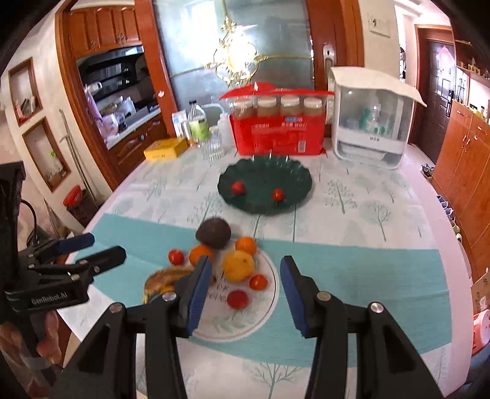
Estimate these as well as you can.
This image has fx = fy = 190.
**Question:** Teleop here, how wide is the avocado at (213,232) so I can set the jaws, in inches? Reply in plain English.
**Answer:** Measured across, the avocado at (213,232) comes to 2.4 in.

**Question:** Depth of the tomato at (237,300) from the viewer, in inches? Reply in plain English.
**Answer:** From the viewpoint of this photo, the tomato at (237,300) is 10.5 in away.

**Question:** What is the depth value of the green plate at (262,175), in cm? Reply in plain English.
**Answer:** The range from the camera to the green plate at (262,175) is 51.1 cm.

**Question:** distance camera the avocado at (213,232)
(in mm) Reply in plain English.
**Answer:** The distance between the lens and the avocado at (213,232) is 338 mm.

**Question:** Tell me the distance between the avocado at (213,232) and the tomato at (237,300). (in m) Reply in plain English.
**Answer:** Taking depth into account, the avocado at (213,232) and the tomato at (237,300) are 0.130 m apart.

